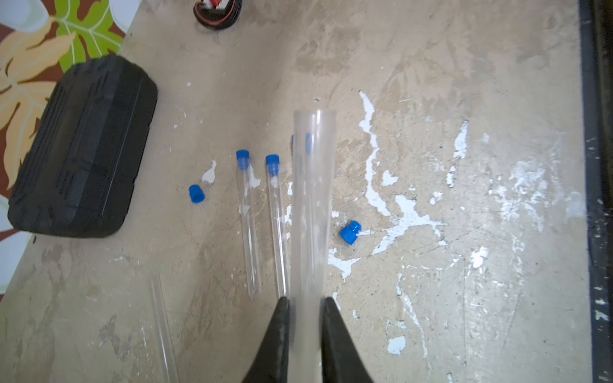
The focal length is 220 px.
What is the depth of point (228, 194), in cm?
27.4
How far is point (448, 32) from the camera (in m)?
0.248
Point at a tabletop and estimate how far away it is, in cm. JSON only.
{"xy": [465, 83], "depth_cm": 22.8}
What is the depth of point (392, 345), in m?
0.188
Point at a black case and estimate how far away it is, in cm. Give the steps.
Location: (83, 146)
Edge pixels: (58, 236), (117, 55)
Apparent span = √((117 - 58)² + (236 - 55)²) = 190 px
True span ≈ 24.2 cm
Depth = focal length · true span / apparent span = 220 · 24.2 / 190 = 28.0 cm
